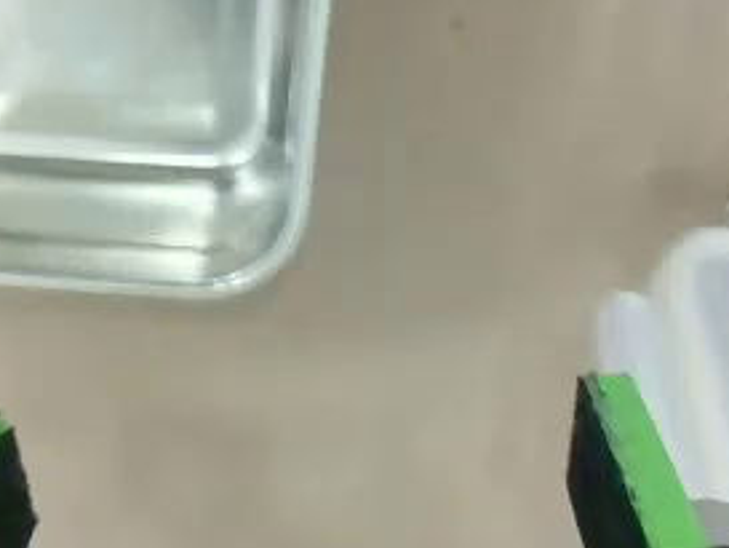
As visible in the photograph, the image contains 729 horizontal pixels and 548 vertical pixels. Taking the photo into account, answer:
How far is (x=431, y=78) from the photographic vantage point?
0.289 metres

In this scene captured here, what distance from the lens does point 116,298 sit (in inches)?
12.91

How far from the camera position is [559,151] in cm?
30.5

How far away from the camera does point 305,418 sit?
14.26 inches

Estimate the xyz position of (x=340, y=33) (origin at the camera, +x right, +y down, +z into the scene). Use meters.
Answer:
(-0.007, -0.070, 0.279)

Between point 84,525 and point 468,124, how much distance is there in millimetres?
235

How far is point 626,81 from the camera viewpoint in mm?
292

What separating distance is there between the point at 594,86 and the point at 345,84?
7.7cm

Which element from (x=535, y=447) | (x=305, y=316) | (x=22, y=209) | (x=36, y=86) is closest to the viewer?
(x=36, y=86)

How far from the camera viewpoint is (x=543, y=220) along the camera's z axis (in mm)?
319

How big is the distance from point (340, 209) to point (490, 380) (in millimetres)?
92

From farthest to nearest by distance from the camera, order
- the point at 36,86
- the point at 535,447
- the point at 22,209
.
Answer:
the point at 535,447 > the point at 22,209 > the point at 36,86

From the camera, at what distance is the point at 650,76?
0.956 feet

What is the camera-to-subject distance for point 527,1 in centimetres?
27.6

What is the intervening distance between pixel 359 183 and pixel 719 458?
0.460 feet

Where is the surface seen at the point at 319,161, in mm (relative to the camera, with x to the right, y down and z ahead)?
(-14, -35, 303)

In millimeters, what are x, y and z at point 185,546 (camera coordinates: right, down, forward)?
(-75, 117, 402)

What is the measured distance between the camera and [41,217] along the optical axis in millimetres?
308

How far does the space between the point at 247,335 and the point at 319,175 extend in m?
0.068

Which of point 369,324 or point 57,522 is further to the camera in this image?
point 57,522

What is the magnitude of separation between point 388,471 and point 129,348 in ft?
0.373

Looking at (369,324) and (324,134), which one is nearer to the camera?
(324,134)
